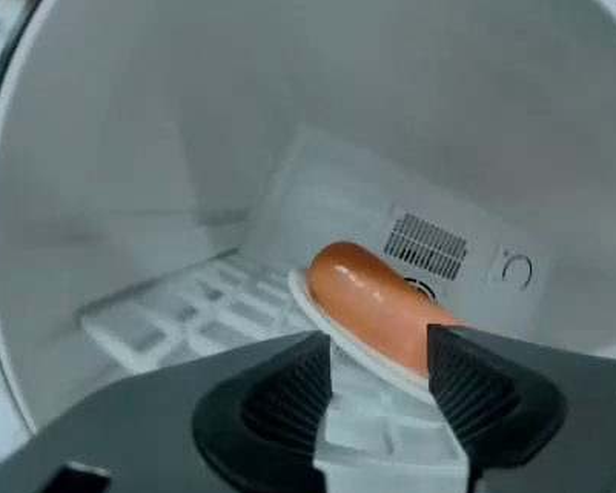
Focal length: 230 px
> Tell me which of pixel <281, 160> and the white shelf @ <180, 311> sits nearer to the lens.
white shelf @ <180, 311>
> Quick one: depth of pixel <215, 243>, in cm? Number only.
18.8
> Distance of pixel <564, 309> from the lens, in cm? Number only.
15.5
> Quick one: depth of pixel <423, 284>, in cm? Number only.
21.4
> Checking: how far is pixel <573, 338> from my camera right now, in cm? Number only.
13.2
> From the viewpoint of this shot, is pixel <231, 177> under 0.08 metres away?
No.
